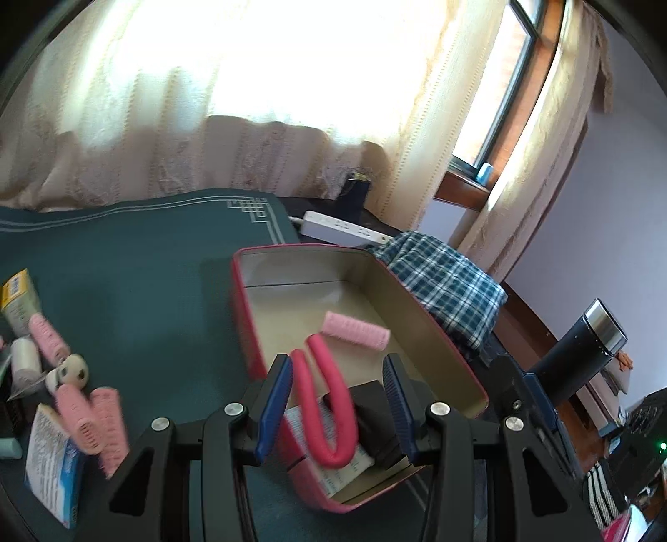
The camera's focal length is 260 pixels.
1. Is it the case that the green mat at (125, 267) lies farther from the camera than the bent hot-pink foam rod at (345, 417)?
yep
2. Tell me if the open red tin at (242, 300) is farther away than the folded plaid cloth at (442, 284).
nope
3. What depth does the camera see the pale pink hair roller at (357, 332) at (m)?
Around 0.266 m.
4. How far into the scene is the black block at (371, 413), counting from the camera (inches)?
Looks like 7.1 in.
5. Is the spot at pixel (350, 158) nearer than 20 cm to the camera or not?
nope
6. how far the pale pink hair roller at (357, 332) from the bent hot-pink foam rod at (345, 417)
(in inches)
Around 4.4 in, point to point.
